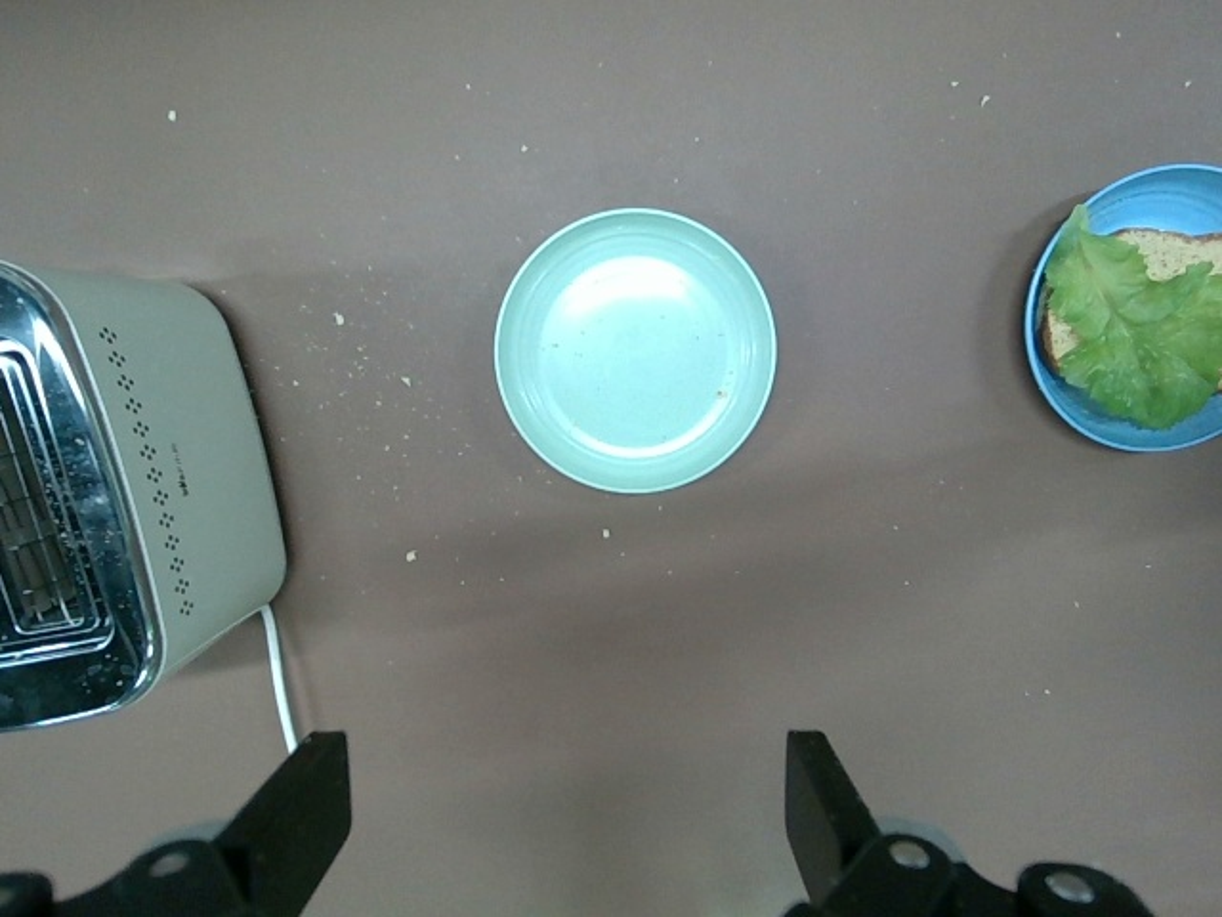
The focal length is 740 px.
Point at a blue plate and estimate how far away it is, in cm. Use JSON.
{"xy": [634, 329], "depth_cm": 53.5}
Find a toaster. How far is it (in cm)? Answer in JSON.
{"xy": [142, 543], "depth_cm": 39.4}
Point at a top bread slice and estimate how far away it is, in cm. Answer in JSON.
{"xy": [1169, 253], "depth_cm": 52.2}
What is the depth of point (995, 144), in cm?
51.8
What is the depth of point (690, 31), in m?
0.503
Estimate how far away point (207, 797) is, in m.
0.606
